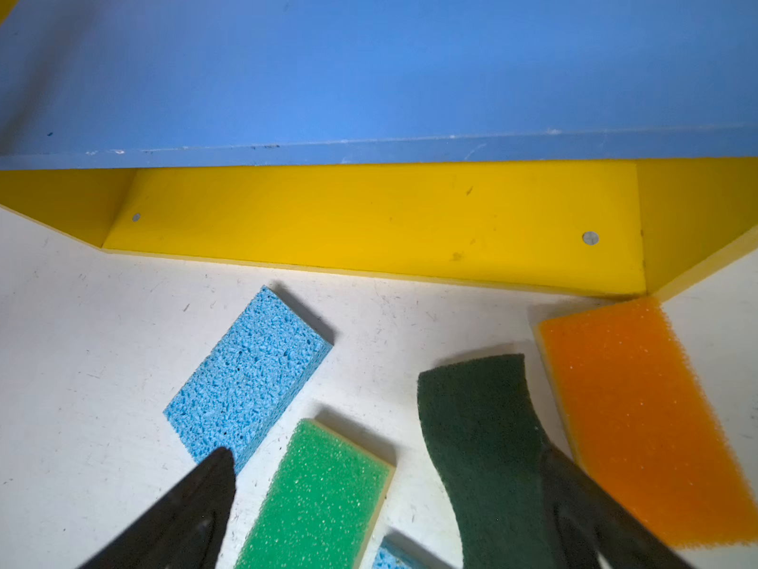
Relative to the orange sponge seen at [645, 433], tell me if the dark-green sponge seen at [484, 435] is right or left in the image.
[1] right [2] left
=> [2] left
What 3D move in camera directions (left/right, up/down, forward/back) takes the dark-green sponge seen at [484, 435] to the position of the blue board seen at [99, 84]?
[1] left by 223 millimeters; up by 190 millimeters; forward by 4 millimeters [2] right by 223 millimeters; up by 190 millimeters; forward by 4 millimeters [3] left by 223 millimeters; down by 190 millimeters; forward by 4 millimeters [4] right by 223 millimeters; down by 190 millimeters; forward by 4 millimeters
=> [1] left by 223 millimeters; up by 190 millimeters; forward by 4 millimeters
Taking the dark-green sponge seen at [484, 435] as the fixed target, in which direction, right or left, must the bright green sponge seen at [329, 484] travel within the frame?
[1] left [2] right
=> [2] right
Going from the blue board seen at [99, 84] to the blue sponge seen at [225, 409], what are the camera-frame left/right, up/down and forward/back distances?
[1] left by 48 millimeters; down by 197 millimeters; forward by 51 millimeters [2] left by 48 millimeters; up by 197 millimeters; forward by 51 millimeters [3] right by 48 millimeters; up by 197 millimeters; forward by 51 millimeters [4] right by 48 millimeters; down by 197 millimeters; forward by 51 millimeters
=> [4] right by 48 millimeters; down by 197 millimeters; forward by 51 millimeters
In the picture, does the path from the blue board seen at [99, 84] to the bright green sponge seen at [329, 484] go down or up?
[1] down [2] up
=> [1] down
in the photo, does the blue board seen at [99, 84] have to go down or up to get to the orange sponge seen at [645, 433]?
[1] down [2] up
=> [1] down
